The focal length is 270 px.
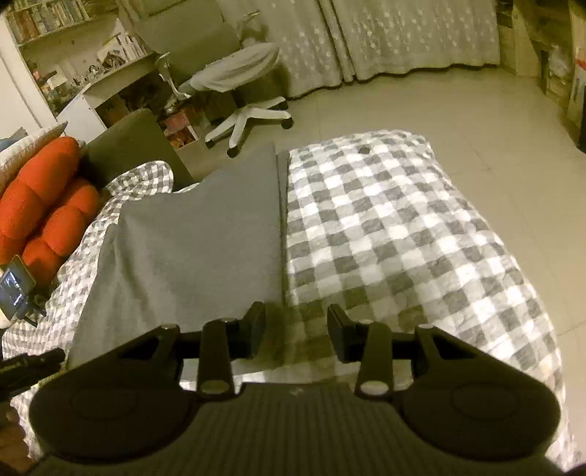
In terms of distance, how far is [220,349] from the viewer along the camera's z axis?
0.252ft

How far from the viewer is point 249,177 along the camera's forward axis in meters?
0.319

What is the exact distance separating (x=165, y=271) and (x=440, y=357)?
267 millimetres

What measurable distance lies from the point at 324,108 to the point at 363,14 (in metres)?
0.682

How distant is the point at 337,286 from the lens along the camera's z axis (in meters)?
0.202

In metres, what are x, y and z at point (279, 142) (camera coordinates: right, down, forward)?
(-0.077, -0.498, 1.281)

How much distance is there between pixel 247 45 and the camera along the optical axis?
1.345 m

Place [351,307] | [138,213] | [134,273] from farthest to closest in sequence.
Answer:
[138,213] → [134,273] → [351,307]

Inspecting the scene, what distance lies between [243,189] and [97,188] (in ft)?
1.883

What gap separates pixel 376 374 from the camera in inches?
2.50

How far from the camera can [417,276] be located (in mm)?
185

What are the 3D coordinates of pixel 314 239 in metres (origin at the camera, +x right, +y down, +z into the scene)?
(0.017, -0.003, 0.240)

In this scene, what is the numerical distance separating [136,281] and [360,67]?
5.577ft

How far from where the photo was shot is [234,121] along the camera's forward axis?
1412 millimetres

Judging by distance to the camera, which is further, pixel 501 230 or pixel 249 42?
pixel 249 42

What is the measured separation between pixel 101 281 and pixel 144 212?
0.384 feet

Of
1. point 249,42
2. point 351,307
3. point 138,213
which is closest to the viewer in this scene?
point 351,307

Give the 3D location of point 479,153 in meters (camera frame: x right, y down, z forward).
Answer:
(0.713, -0.343, 0.827)

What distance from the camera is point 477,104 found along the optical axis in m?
1.040

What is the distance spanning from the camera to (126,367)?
0.060 meters

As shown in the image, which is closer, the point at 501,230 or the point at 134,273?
the point at 134,273

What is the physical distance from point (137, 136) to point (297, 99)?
1302mm

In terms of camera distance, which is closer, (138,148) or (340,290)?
(340,290)
